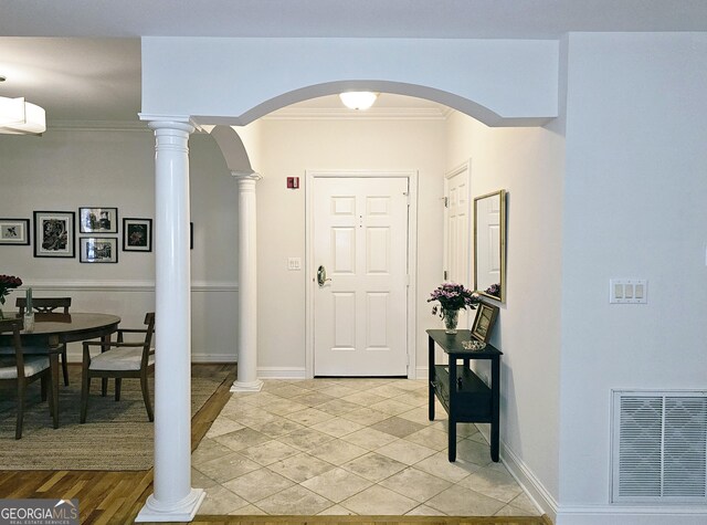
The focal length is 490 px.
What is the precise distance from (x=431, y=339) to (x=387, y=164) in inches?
75.4

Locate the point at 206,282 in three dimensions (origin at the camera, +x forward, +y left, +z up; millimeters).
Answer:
(5523, 1647, -222)

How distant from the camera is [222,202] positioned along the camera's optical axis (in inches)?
216

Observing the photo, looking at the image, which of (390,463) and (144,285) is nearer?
(390,463)

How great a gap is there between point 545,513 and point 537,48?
2327 millimetres

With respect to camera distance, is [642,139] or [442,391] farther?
[442,391]

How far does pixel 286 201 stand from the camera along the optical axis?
4863 mm

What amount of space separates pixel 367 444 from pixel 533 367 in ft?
4.26

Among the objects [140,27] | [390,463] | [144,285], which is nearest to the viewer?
[140,27]

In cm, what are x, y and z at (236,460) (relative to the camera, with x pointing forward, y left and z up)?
(312, 73, -125)

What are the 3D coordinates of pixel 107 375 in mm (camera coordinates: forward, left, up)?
(3779, 1878, -861)

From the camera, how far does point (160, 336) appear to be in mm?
2508

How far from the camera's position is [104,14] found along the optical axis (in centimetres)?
221

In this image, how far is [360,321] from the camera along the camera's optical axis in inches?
194

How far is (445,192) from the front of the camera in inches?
190

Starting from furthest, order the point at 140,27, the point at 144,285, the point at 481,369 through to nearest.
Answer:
the point at 144,285 → the point at 481,369 → the point at 140,27

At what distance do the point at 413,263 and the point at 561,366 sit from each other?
2590 mm

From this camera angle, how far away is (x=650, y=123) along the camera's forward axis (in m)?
2.34

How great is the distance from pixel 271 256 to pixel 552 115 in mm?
3107

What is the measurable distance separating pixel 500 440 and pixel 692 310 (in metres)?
1.42

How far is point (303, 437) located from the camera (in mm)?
3498

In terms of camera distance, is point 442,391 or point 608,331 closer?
point 608,331

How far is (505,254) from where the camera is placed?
3.14 meters
